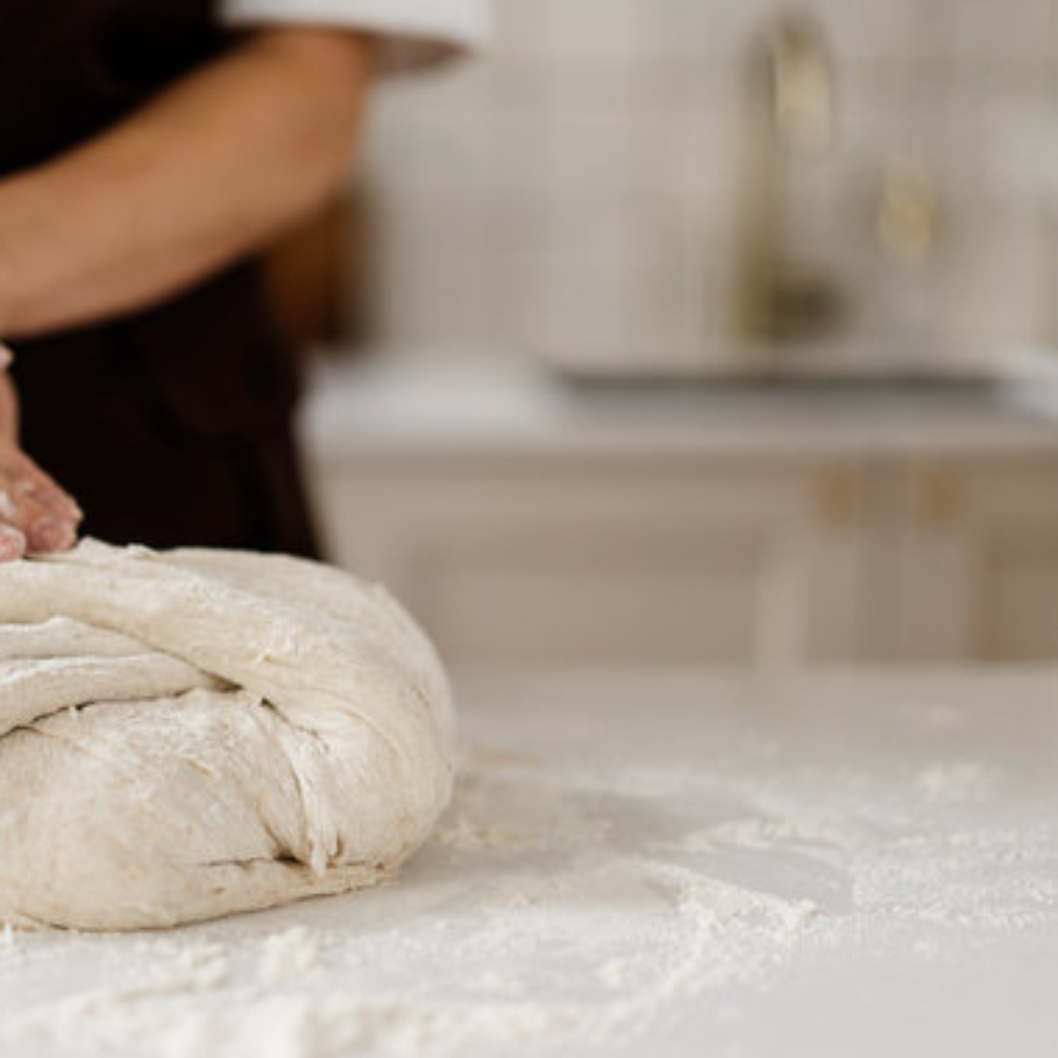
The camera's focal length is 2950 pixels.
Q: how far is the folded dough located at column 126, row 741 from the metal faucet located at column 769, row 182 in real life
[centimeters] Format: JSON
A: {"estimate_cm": 172}
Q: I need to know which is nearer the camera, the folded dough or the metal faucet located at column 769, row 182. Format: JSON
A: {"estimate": "folded dough"}
